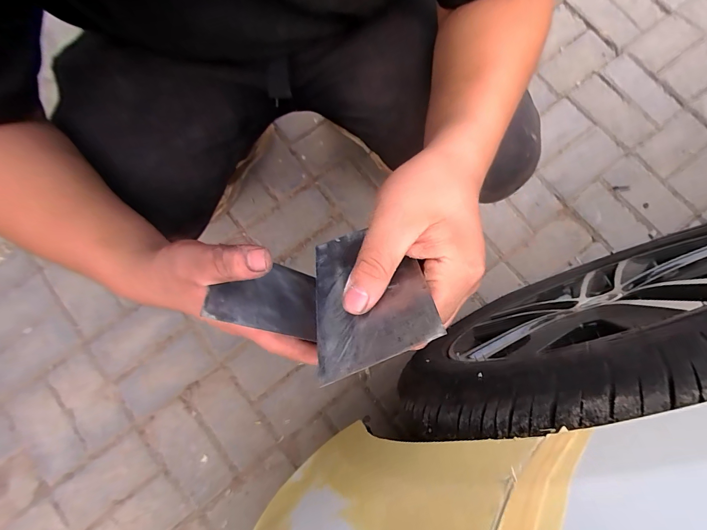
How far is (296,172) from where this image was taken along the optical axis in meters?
0.785

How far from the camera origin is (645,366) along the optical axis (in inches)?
8.29

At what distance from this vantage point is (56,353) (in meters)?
0.704

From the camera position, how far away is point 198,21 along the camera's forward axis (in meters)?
0.310

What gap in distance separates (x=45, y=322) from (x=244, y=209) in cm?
48.3

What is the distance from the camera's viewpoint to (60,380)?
690 millimetres

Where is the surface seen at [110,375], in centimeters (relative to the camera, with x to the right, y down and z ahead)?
(-50.0, 22.8, 69.6)

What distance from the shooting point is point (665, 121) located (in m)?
0.823

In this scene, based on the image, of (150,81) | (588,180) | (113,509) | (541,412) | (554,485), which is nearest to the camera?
(554,485)

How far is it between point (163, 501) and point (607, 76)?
1398 mm

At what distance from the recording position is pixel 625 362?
0.723ft

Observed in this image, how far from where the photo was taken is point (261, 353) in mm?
717

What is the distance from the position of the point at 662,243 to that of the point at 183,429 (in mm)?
931

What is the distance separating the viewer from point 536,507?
13.6 cm

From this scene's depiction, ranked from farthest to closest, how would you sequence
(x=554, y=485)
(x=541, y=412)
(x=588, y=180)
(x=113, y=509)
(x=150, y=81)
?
1. (x=588, y=180)
2. (x=113, y=509)
3. (x=150, y=81)
4. (x=541, y=412)
5. (x=554, y=485)

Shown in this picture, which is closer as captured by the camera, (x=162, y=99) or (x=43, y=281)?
(x=162, y=99)

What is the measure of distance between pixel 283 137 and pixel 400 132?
0.453 meters

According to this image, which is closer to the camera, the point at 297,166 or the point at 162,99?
the point at 162,99

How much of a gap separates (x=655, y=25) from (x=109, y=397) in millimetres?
1567

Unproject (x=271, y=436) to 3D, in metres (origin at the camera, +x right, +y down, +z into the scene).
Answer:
(-0.167, 0.349, 0.690)

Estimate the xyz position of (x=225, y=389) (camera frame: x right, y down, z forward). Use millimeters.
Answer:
(-266, 260, 703)

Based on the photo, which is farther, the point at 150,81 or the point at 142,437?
the point at 142,437

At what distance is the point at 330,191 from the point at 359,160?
0.103 metres
